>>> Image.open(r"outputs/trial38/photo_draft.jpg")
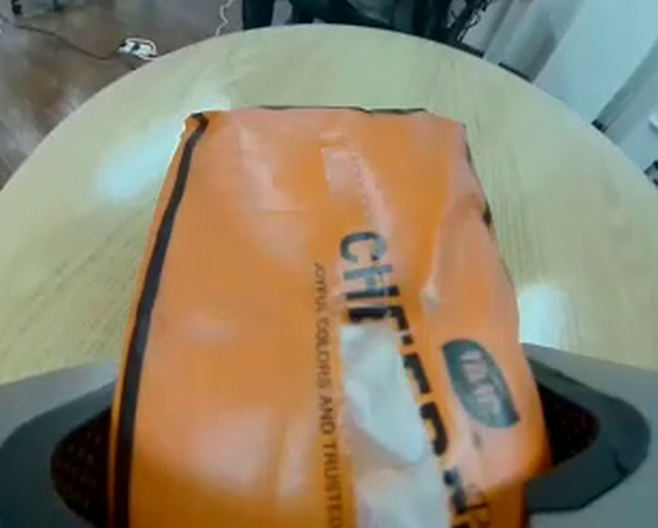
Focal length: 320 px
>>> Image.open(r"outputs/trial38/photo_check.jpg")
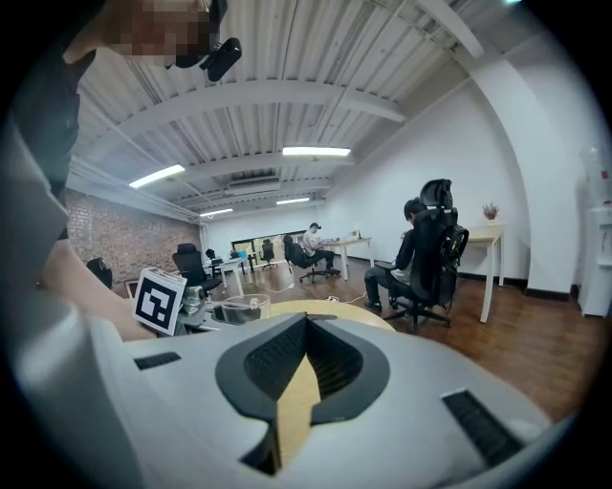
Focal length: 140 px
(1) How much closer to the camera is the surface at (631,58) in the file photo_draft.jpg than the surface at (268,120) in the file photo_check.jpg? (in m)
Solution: 0.58 m
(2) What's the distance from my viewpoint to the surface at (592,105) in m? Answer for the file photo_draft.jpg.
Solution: roughly 1.70 m
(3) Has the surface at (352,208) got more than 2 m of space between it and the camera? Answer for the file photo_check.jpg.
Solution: yes
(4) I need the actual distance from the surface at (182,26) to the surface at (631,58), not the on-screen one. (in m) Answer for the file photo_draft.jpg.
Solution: roughly 2.93 m
